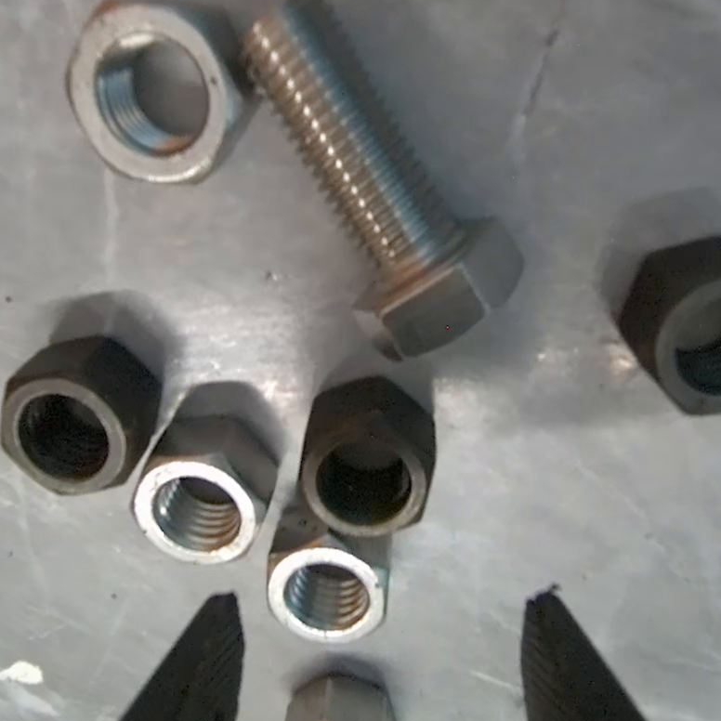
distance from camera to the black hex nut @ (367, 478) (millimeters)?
119
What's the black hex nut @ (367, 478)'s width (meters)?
0.02
